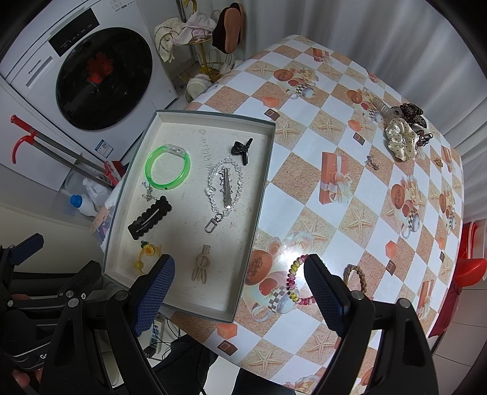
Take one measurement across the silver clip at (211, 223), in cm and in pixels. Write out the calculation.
Real span ≈ 3.3 cm
Edge pixels: (206, 231), (221, 213)
Span in pixels = √((221 - 206)² + (231 - 213)²) = 23 px
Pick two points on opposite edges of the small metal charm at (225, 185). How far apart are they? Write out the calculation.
Real span ≈ 6.2 cm
Edge pixels: (224, 167), (227, 209)
Span in pixels = √((227 - 224)² + (209 - 167)²) = 42 px
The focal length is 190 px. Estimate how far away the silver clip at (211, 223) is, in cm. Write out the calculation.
Distance from the camera = focal length × real span / span in pixels = 190 × 3.3 / 23 = 27.3 cm
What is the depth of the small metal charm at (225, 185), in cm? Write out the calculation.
Distance from the camera = focal length × real span / span in pixels = 190 × 6.2 / 42 = 28.0 cm
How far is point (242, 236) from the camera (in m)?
0.258
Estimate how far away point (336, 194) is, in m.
0.269
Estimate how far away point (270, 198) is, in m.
0.272
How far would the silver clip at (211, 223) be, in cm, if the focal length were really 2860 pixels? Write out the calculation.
Distance from the camera = focal length × real span / span in pixels = 2860 × 3.3 / 23 = 410.3 cm
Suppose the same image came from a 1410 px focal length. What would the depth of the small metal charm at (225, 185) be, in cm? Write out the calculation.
Distance from the camera = focal length × real span / span in pixels = 1410 × 6.2 / 42 = 208.1 cm
